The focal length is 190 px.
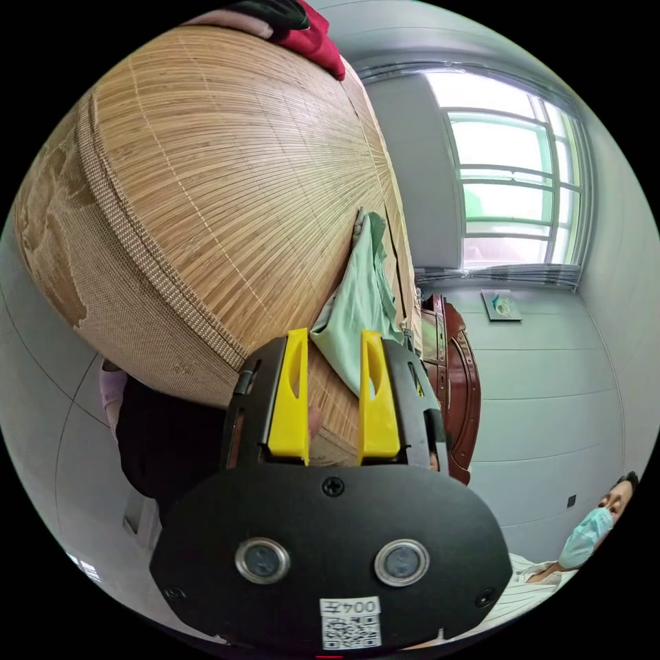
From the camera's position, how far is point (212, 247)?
90mm

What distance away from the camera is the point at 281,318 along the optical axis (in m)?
0.147

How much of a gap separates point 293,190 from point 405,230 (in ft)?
4.883

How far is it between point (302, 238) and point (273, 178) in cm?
6.3

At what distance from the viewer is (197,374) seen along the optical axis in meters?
0.111

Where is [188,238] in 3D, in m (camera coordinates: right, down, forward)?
(-0.075, -0.051, 0.076)

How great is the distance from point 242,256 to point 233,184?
0.053 meters

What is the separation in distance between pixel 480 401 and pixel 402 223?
1.513 m

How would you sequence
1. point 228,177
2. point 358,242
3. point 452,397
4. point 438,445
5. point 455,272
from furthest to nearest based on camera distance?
1. point 455,272
2. point 452,397
3. point 358,242
4. point 228,177
5. point 438,445

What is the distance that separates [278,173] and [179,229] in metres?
0.113

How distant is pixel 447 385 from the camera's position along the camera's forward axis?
1.398 m

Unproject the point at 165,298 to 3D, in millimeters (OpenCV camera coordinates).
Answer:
(-78, -18, 69)

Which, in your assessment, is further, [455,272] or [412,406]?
[455,272]

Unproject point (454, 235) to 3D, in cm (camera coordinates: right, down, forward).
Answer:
(139.6, -116.3, 178.1)

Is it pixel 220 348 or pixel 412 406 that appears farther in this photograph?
pixel 220 348

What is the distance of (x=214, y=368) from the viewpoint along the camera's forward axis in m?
0.111

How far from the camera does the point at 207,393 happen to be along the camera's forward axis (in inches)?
4.97

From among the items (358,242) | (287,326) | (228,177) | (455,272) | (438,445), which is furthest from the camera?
(455,272)

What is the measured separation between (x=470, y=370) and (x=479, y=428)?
534 mm

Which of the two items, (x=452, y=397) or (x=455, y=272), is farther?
(x=455, y=272)

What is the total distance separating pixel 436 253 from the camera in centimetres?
204.4

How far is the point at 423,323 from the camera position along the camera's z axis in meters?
1.877

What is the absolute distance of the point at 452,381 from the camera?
1487mm
